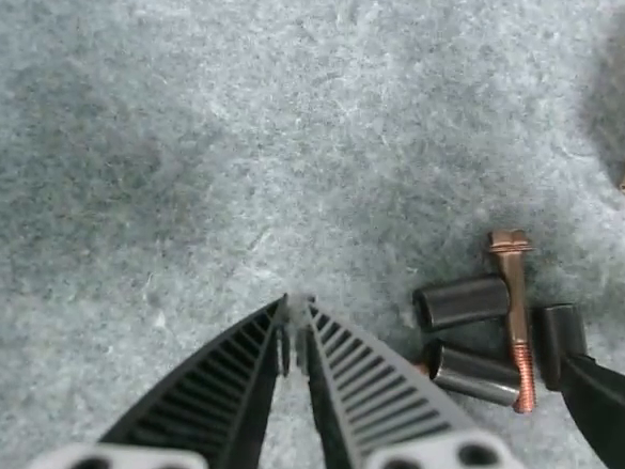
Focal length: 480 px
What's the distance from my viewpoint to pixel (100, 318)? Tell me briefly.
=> I'd say 17.9 centimetres.
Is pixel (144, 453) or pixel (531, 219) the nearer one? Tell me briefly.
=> Pixel (144, 453) sits closer.
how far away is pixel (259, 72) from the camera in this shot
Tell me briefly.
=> It's about 20.6 centimetres away.
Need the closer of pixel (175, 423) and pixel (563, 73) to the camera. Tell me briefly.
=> Should be pixel (175, 423).
